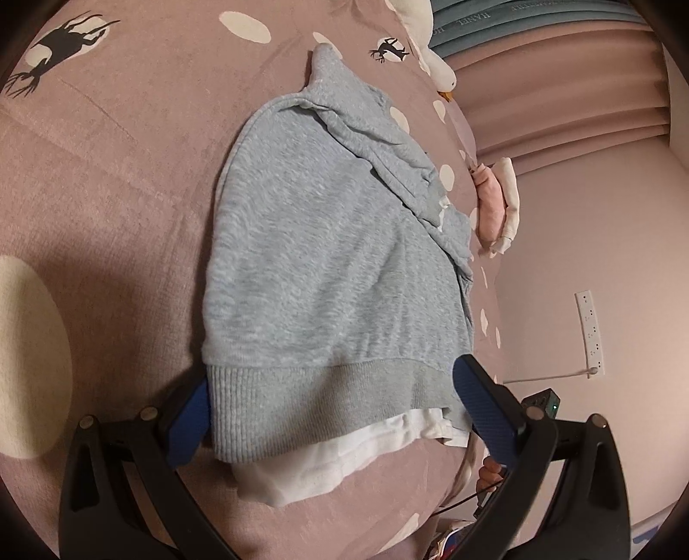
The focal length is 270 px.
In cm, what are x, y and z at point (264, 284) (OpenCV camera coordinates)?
(-3.8, 0.1, 11.9)

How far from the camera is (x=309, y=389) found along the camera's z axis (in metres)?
0.122

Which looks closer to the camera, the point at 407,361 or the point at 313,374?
the point at 313,374

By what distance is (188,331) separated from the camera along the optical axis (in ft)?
0.307

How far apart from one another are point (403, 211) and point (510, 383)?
112.8cm

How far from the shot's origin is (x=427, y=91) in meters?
0.468

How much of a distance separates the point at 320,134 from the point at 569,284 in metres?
1.367

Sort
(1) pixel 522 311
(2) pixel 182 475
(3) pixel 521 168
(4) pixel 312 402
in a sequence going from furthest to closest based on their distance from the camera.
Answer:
(3) pixel 521 168
(1) pixel 522 311
(4) pixel 312 402
(2) pixel 182 475

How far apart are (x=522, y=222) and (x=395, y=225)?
4.668 ft

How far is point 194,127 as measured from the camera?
11.1 cm

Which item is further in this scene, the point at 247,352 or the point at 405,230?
the point at 405,230

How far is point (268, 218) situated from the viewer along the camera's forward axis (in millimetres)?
136

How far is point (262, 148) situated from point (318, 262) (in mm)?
81

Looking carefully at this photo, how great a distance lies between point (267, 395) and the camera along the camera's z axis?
102mm

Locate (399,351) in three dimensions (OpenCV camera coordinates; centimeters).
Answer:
(4.0, 5.1, 19.0)

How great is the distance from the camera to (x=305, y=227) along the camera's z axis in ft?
0.521

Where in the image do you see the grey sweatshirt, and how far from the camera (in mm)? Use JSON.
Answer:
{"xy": [327, 259], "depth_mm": 168}

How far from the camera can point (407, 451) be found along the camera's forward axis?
195mm
